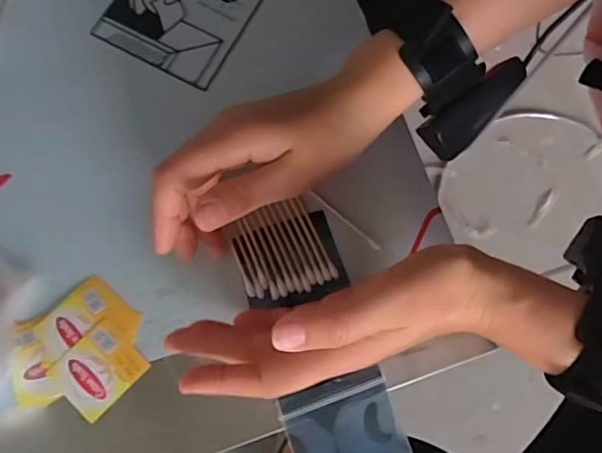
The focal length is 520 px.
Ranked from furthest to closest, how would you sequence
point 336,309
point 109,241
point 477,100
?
point 109,241 → point 477,100 → point 336,309

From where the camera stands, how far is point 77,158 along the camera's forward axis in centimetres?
34.8

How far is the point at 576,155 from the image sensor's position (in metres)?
0.809

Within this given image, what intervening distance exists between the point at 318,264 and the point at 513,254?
55.4 cm

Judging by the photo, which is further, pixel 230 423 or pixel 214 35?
pixel 214 35

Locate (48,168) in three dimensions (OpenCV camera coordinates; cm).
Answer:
(-16.2, -3.8, 34.5)

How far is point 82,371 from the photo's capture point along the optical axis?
30.8cm

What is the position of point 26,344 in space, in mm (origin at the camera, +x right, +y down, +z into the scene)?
(-156, 67, 311)

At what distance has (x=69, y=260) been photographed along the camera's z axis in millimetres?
326

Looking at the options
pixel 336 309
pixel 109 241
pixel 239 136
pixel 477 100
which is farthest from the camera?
pixel 109 241

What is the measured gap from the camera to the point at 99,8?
14.46 inches

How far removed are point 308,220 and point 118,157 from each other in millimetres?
133

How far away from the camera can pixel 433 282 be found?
0.234 metres

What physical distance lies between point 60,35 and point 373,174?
235 millimetres

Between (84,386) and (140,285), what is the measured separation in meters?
0.062

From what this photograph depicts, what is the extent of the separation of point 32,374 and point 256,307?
12.9 centimetres

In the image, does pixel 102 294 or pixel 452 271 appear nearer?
pixel 452 271

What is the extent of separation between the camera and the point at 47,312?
31.6 cm

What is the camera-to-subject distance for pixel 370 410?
301mm

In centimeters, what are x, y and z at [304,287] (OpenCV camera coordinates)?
(0.2, 3.6, 31.9)

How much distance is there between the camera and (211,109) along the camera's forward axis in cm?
35.0

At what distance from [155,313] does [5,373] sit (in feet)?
0.271
